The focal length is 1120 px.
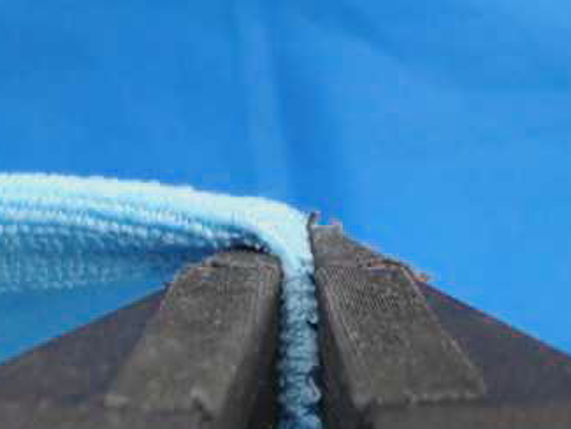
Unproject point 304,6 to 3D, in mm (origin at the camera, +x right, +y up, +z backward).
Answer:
(6, 69, -370)

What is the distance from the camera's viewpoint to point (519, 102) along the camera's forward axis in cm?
35.8

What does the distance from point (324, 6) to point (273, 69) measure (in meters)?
0.028

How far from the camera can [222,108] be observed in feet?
1.176

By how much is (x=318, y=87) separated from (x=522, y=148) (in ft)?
0.222

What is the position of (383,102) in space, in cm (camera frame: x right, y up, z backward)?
(3.2, 3.6, -35.9)

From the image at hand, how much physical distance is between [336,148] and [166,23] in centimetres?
7.1

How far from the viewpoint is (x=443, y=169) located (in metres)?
0.351

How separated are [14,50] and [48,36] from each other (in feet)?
0.039

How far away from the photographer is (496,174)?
0.351m

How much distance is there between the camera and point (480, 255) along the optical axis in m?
0.342

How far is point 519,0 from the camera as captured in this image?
370mm

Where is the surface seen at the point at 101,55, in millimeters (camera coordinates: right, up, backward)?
(-60, 52, -365)

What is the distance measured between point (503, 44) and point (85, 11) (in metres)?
0.138

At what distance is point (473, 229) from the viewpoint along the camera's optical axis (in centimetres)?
34.5

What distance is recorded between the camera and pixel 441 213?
34.6 centimetres

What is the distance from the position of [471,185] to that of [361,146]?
0.121 feet

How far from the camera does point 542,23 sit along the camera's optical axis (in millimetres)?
367
